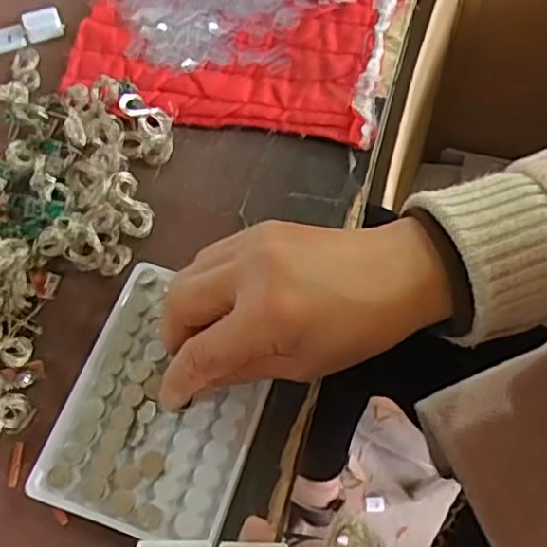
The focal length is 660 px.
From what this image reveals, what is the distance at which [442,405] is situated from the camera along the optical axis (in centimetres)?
42.7

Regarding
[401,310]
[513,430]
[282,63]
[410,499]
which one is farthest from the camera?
[410,499]

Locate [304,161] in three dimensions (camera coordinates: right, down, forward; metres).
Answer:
(0.020, -0.071, 0.415)

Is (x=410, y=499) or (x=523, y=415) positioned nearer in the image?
(x=523, y=415)

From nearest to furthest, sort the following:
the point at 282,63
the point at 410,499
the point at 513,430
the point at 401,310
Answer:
the point at 401,310 < the point at 513,430 < the point at 282,63 < the point at 410,499

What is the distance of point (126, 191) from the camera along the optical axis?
38.9 cm

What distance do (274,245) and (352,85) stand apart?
196 mm

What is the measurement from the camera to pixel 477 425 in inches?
15.78

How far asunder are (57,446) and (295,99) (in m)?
0.26

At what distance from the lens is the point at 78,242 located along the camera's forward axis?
1.236 feet

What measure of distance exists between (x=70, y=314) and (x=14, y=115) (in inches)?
5.73

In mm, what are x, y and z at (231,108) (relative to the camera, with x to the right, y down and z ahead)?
(-27, -108, 429)

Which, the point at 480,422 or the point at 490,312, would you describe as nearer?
the point at 490,312

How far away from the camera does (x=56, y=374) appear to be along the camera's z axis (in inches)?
14.11

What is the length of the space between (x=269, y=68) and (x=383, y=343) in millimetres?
235

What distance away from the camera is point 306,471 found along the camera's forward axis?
777 mm

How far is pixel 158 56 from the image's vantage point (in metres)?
0.45

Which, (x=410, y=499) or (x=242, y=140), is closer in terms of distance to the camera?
(x=242, y=140)

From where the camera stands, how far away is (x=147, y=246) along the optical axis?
393 mm

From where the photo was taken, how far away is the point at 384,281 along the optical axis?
11.48 inches

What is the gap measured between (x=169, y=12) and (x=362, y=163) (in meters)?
0.19

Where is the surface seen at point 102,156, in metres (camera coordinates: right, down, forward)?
(-0.100, -0.069, 0.385)

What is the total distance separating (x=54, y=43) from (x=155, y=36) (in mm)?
79
